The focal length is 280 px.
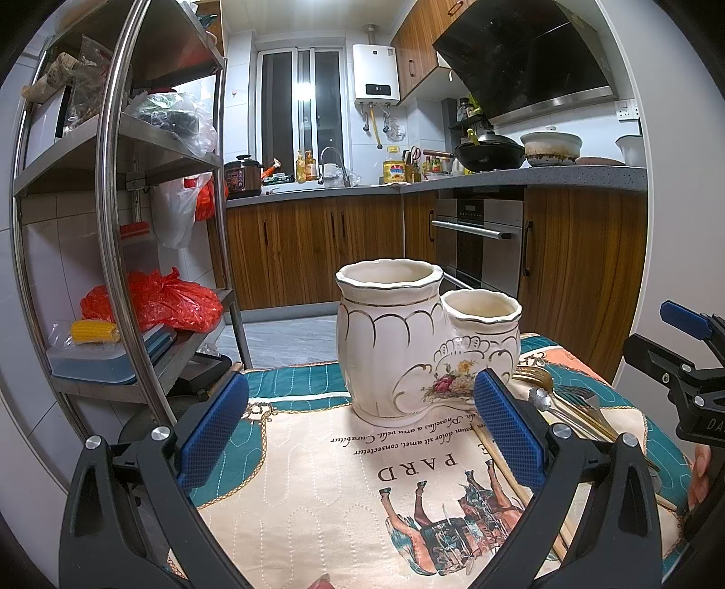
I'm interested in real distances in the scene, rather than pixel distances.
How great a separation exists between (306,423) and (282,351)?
1.205 m

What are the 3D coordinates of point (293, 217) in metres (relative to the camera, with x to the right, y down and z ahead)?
(-0.386, -0.471, 1.550)

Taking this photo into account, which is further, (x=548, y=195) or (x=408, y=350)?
(x=548, y=195)

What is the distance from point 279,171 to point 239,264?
0.948m

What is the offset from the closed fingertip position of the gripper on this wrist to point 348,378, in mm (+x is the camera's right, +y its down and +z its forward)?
(-9, 31, 91)

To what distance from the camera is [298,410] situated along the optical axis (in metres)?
0.249

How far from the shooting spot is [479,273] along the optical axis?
915 mm

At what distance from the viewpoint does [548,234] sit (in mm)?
557

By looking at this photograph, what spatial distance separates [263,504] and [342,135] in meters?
2.416

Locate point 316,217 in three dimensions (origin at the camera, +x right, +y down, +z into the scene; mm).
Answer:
(-252, -470, 1574)

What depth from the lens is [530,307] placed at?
26.12 inches

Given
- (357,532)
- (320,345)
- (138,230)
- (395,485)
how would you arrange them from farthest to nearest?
(320,345)
(138,230)
(395,485)
(357,532)

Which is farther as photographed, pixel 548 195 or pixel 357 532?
pixel 548 195

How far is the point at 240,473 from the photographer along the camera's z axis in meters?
0.172

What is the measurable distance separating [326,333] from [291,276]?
16.61 inches

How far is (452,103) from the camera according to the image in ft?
5.240

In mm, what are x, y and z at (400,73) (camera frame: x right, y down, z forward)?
(316, -1741, 1621)

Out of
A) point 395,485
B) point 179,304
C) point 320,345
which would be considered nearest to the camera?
point 395,485

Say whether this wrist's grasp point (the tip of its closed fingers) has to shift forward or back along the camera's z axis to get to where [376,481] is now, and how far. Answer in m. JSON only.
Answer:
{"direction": "forward", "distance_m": 0.041}

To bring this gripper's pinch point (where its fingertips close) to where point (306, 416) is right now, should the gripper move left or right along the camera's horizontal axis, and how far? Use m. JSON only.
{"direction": "left", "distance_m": 0.049}

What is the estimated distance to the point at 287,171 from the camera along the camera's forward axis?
205.9cm

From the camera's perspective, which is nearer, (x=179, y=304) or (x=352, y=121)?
(x=179, y=304)

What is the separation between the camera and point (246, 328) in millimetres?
1645

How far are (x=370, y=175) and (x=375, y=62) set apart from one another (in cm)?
98.5

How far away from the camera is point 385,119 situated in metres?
1.899

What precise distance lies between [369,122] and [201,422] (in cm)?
233.4

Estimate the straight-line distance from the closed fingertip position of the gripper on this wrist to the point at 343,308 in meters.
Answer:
0.088
